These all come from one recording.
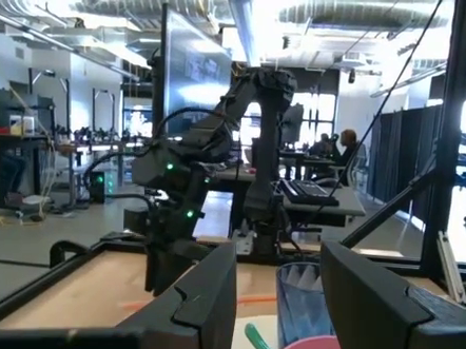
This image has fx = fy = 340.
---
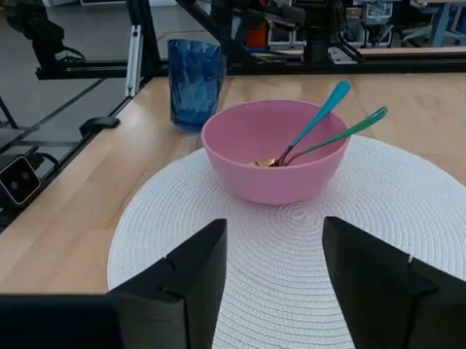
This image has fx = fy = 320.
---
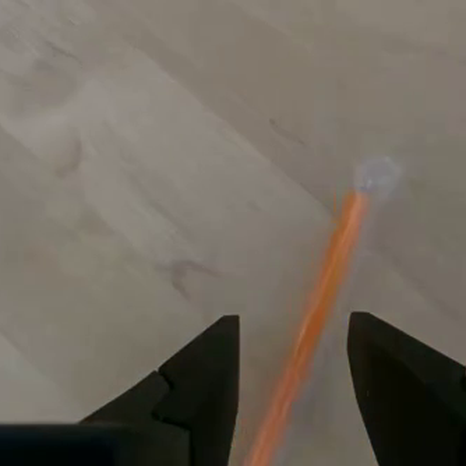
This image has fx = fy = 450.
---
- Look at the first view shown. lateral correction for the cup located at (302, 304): 5.3 cm to the right
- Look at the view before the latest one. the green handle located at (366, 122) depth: 28.6 cm
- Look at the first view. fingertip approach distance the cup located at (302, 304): 21.9 cm
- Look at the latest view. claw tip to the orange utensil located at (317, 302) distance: 2.5 cm
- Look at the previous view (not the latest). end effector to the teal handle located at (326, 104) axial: 25.9 cm
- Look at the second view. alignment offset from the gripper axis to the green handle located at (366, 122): 10.1 cm to the right, 0.0 cm up
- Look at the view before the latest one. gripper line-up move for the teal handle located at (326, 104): 8.1 cm to the right, 0.7 cm up
